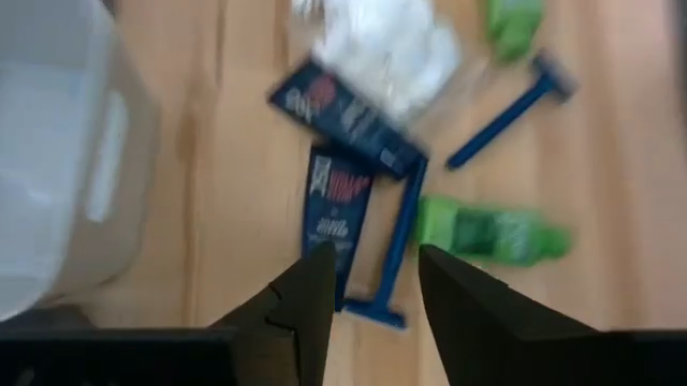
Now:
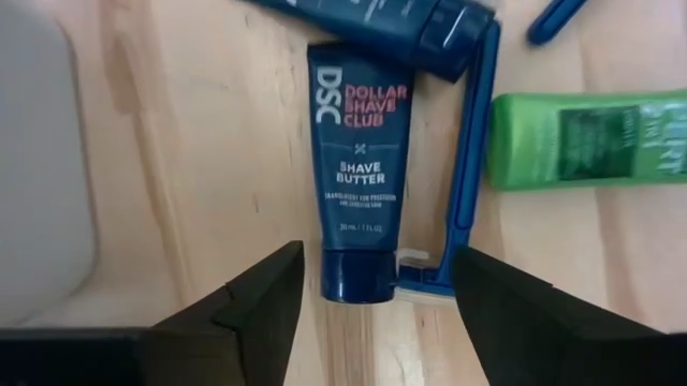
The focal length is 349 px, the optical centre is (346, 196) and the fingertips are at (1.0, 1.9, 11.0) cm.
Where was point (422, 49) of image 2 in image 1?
[380, 161]
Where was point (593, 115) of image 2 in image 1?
[477, 214]
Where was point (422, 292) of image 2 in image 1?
[362, 315]
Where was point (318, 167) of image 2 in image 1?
[306, 217]
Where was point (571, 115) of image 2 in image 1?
[464, 212]
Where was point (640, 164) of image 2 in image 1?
[499, 249]
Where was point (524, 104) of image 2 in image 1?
[438, 202]
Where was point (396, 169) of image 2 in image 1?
[356, 229]
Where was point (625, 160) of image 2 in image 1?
[490, 245]
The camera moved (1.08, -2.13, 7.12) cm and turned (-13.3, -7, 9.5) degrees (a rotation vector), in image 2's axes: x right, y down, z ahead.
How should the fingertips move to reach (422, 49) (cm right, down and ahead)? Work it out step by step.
In image 1: (380, 161)
Lens distortion: small
Without the rotation = (380, 161) rotated by (13.3, 7, -9.5) degrees = (413, 65)
Shift in y = 65 − 49 = 16 px
Pixels from centre = 65 − 196 = -131 px
Depth = (focal length × move down − pixels from centre × move ahead) ÷ shift = (349 × (-2.13) − (-131) × 7.12) ÷ 16 = (-743.37 − (-932.72)) ÷ 16 = 189.35 ÷ 16 = 11.8 cm
Right of the camera = (x − centre x) × depth ÷ focal length = (422 − 346) × 11.8 ÷ 349 = 2.6 cm
Down from the camera = (y − centre y) × depth ÷ focal length = (49 − 196) × 11.8 ÷ 349 = -5.0 cm
Offset = (right, down, depth) − fingertips = (2.6, -5.0, 11.8) − (1.0, 1.9, 11.0) = (1.6, -6.9, 0.8) cm
Between the fingers? no
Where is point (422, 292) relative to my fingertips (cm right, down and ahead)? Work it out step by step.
In image 1: (362, 315)
Lens distortion: small
Without the rotation = (362, 315) rotated by (13.3, 7, -9.5) degrees = (416, 224)
Shift in y = 224 − 292 = -68 px
Pixels from centre = 224 − 196 = 28 px
Depth = (focal length × move down − pixels from centre × move ahead) ÷ shift = (349 × (-2.13) − 28 × 7.12) ÷ (-68) = (-743.37 − 199.36) ÷ (-68) = -942.73 ÷ (-68) = 13.9 cm
Right of the camera = (x − centre x) × depth ÷ focal length = (422 − 346) × 13.9 ÷ 349 = 3.0 cm
Down from the camera = (y − centre y) × depth ÷ focal length = (292 − 196) × 13.9 ÷ 349 = 3.8 cm
Offset = (right, down, depth) − fingertips = (3.0, 3.8, 13.9) − (1.0, 1.9, 11.0) = (2.0, 1.9, 2.9) cm
Between the fingers? no
